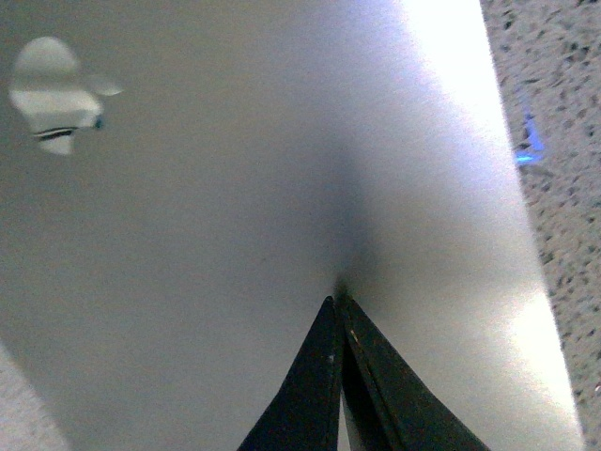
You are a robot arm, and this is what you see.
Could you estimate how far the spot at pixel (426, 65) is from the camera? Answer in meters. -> That's 0.076 m.
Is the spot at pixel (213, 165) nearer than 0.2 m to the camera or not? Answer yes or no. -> Yes
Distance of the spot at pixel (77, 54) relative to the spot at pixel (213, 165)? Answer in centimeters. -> 5.1 cm or so.
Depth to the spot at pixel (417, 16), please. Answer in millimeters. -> It's about 73 mm away.
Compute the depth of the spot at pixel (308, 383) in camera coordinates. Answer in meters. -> I'd say 0.067 m.
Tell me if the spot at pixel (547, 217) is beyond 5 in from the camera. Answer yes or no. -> No
